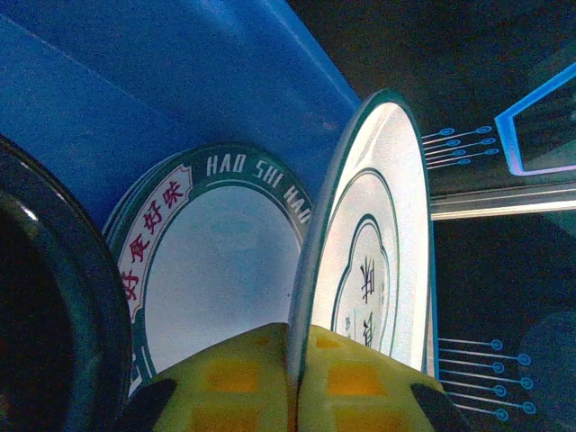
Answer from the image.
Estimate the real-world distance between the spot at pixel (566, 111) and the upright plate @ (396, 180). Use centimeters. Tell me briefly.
Close to 34.6 cm.

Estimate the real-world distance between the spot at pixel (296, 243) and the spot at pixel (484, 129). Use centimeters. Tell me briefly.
Close to 32.3 cm.

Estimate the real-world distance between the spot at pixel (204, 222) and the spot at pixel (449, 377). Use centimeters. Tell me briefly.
Close to 63.7 cm.

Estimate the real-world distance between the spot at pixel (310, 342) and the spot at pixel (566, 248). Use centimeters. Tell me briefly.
Close to 67.7 cm.

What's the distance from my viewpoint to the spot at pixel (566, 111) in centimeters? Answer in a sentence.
The depth is 38.1 cm.

